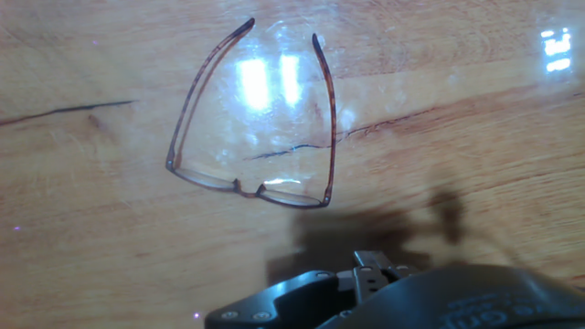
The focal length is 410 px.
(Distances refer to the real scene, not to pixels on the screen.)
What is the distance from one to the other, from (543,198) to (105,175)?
1.213 feet

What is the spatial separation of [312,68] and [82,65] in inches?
7.40

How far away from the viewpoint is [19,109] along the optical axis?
341 mm

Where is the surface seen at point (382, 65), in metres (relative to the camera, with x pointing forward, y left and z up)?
(0.344, -0.070, 0.084)

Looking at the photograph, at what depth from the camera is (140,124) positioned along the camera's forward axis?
344 mm

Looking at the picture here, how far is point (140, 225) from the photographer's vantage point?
34.9cm

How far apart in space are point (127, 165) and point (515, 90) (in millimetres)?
330

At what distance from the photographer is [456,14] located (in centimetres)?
34.3

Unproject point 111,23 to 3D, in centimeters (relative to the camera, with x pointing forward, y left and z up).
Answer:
(33.9, 15.3, 11.7)

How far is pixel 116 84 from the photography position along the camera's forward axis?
1.120 feet

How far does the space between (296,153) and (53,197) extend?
0.675 ft

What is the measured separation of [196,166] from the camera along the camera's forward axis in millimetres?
347

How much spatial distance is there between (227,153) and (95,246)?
13.6cm

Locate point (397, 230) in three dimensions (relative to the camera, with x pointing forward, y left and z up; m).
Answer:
(0.353, -0.084, -0.055)

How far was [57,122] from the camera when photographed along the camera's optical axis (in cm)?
34.2

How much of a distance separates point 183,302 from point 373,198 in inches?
7.27

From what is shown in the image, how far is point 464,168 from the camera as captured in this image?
351mm

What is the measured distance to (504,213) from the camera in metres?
0.354
